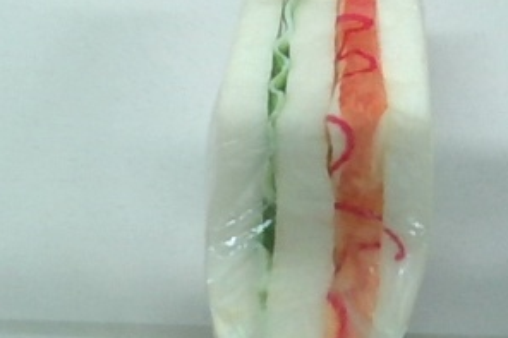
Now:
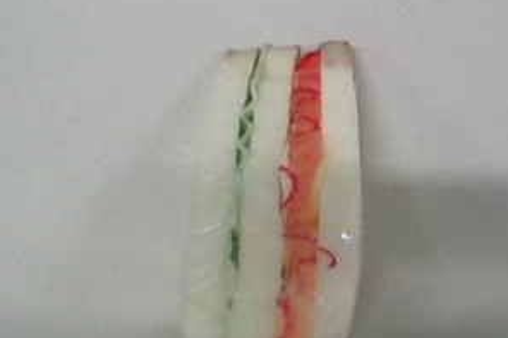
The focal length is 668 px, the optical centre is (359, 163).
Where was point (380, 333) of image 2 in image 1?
hidden
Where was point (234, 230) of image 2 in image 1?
moved
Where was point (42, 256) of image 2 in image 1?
[64, 149]
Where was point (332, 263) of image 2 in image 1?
moved
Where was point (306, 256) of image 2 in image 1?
moved
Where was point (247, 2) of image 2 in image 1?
out of view
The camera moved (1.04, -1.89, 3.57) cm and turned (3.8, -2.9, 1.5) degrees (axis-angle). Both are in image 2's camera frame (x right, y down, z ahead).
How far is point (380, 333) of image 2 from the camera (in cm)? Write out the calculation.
In image 1: hidden, so can't triangulate
Estimated depth ≈ 26.4 cm
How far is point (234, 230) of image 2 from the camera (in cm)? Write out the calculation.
In image 1: it moved, so can't triangulate
Estimated depth ≈ 18.6 cm
